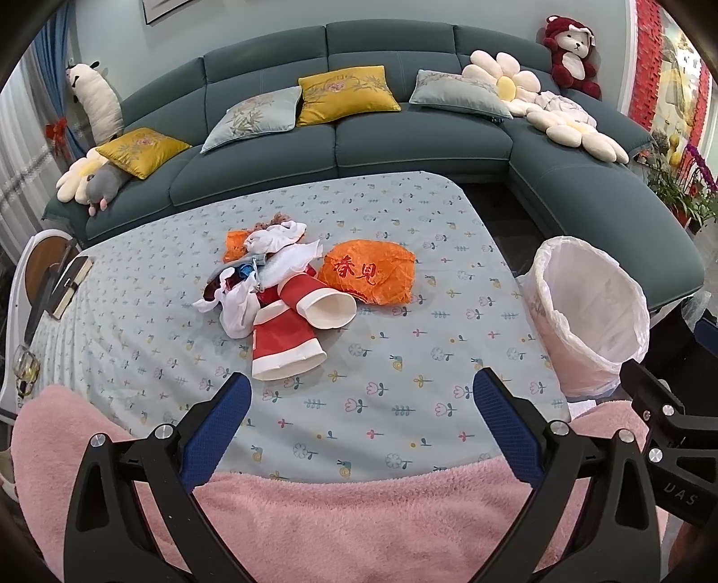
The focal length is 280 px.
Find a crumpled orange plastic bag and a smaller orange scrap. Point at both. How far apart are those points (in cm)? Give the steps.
Crumpled orange plastic bag: pixel (370, 276), depth ≈ 37.6 cm
Smaller orange scrap: pixel (233, 244), depth ≈ 44.3 cm
Offset in the image plane ≈ 24.5 cm
Depth offset = 44.3 - 37.6 = 6.7 cm
Distance = √(offset in the image plane² + depth offset²) = √(24.5² + 6.7²) = 25.4 cm
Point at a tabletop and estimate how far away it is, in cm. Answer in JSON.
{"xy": [404, 359], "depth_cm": 31.6}
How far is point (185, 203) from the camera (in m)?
0.925
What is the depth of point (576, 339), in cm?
26.6
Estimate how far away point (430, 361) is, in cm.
31.1
